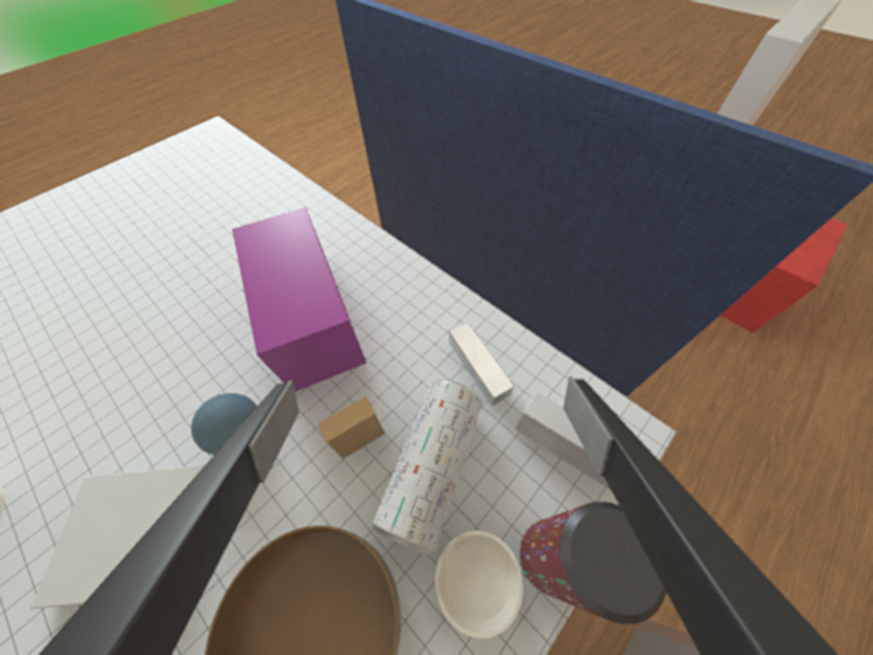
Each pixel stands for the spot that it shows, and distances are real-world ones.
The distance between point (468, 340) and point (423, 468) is 14 cm.
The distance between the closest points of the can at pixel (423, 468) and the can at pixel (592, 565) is 6 cm.
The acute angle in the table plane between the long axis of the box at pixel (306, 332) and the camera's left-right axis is 66°.
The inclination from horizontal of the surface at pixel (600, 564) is 0°.
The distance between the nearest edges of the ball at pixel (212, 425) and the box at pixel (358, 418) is 7 cm.
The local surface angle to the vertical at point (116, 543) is 90°.
